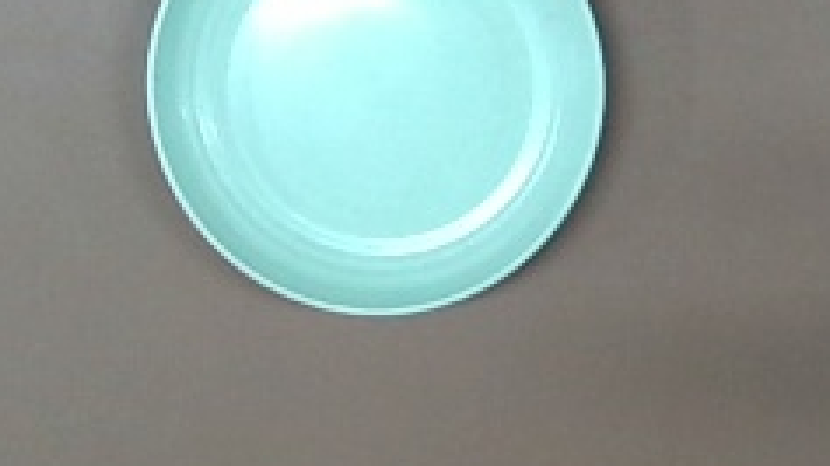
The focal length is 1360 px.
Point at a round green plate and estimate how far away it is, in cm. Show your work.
Location: (372, 85)
Opposite edges: (145, 87), (607, 87)
Size in the image = 607 - 145 = 462 px
Actual size ≈ 20.1 cm
Distance from the camera = focal length × actual size / size in the image = 1360 × 20.1 / 462 = 59.2 cm
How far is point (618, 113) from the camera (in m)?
0.61
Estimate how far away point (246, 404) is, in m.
0.64
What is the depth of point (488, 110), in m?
0.61
